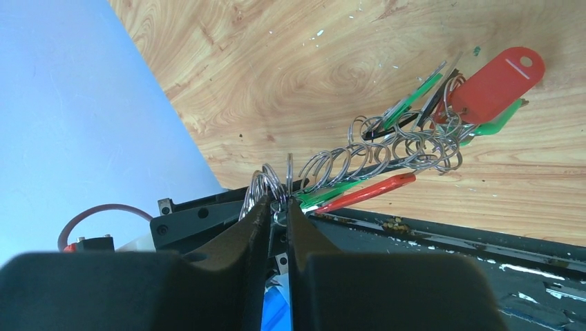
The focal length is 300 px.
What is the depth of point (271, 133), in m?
0.435
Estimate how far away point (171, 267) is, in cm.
3.7
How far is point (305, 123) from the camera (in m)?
0.364
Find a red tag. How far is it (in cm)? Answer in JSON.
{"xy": [511, 74], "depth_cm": 14.2}
